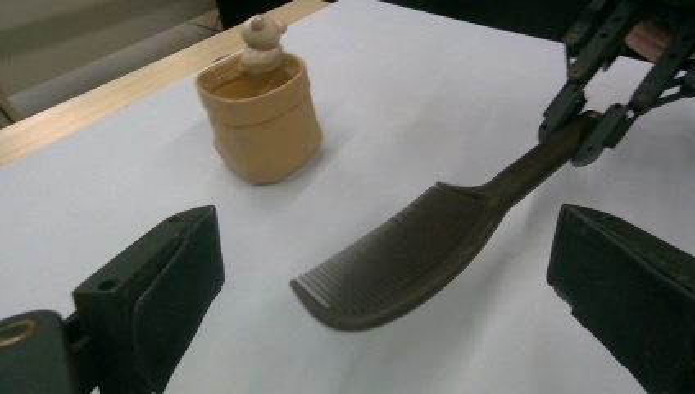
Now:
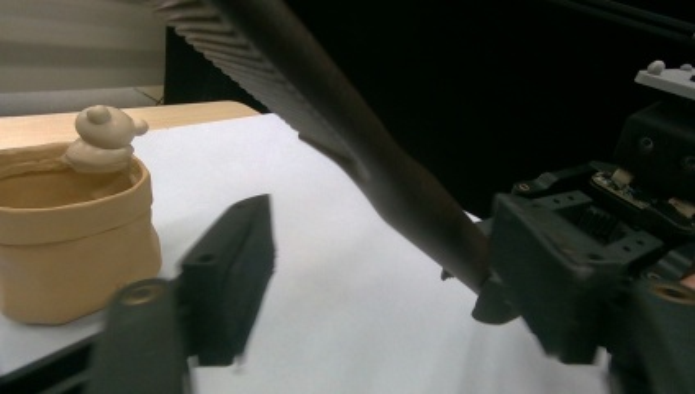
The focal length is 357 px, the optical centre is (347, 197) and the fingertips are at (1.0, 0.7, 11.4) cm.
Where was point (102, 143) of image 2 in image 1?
[264, 46]
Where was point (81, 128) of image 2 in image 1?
[247, 37]
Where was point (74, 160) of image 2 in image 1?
[249, 64]
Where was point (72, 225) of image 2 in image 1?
[275, 106]
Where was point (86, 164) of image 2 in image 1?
[258, 66]
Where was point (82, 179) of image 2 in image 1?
[253, 81]
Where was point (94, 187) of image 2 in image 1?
[260, 86]
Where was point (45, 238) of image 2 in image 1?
[262, 118]
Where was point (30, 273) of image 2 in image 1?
[256, 145]
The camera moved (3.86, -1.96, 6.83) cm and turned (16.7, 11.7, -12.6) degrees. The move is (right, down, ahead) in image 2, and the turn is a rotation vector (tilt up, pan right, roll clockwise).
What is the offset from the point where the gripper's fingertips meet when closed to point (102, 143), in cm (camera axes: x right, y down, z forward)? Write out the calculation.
Same point in image 1: (264, 46)
Lens distortion: small
With the camera's turn undone = (264, 46) rotated by (-16.7, -11.7, 12.6) degrees = (217, 131)
Disparity in x = 217 − 102 = 115 px
Pixels from centre = 217 − 347 = -130 px
Depth = (focal length × move right − pixels from centre × move ahead) ÷ disparity = (357 × 3.86 − (-130) × 6.83) ÷ 115 = (1378.02 − (-887.9)) ÷ 115 = 2265.92 ÷ 115 = 19.7 cm
Right of the camera ≈ -13.7 cm
Down from the camera ≈ -3.0 cm
From the fingertips = (right, down, depth) − fingertips = (-13.7, -3.0, 19.7) − (1.0, 0.7, 11.4) = (-14.7, -3.7, 8.3) cm
Between the fingers? no
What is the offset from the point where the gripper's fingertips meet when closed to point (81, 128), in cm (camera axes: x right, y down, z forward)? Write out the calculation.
Same point in image 1: (247, 37)
Lens distortion: small
With the camera's turn undone = (247, 37) rotated by (-16.7, -11.7, 12.6) degrees = (203, 119)
Disparity in x = 203 − 81 = 122 px
Pixels from centre = 203 − 347 = -144 px
Depth = (focal length × move right − pixels from centre × move ahead) ÷ disparity = (357 × 3.86 − (-144) × 6.83) ÷ 122 = (1378.02 − (-983.52)) ÷ 122 = 2361.54 ÷ 122 = 19.4 cm
Right of the camera ≈ -14.7 cm
Down from the camera ≈ -3.7 cm
From the fingertips = (right, down, depth) − fingertips = (-14.7, -3.7, 19.4) − (1.0, 0.7, 11.4) = (-15.7, -4.4, 8.0) cm
Between the fingers? no
